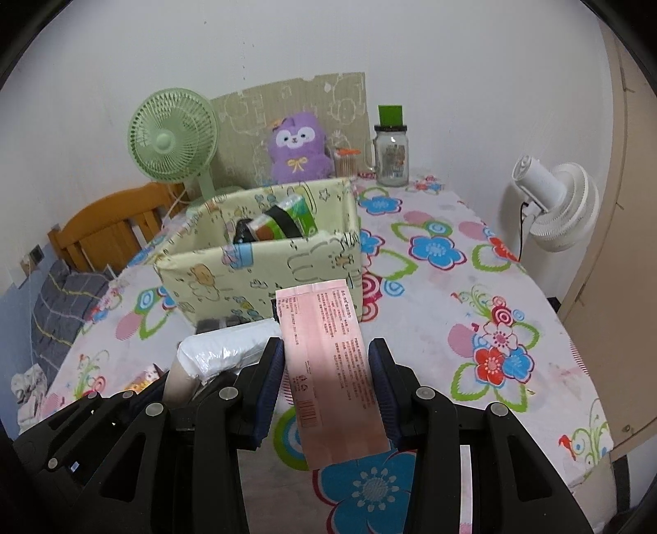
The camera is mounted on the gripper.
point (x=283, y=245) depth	18.8 centimetres
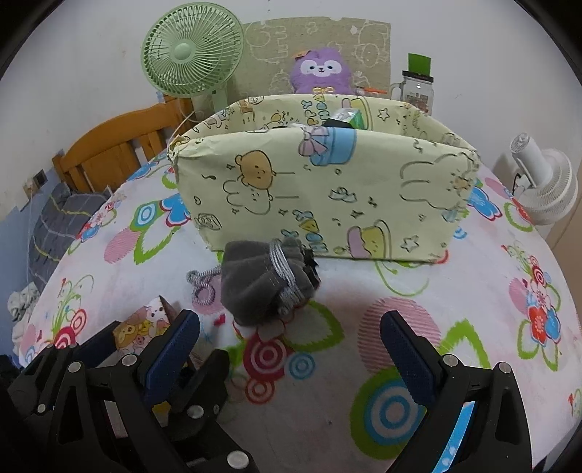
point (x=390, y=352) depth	9.4 centimetres
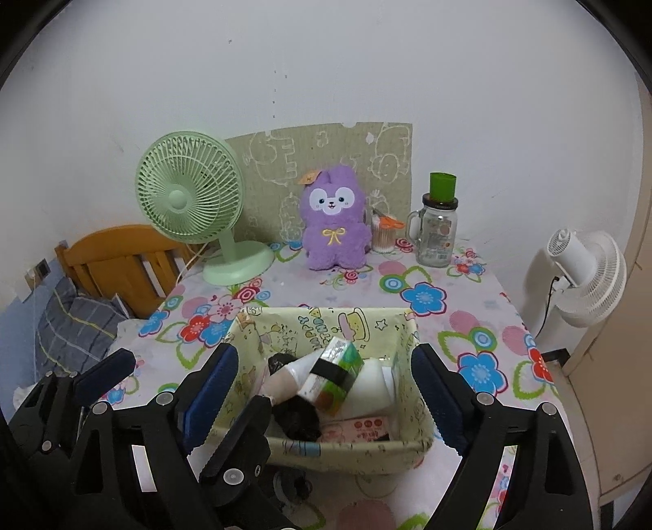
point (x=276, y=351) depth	30.9 centimetres
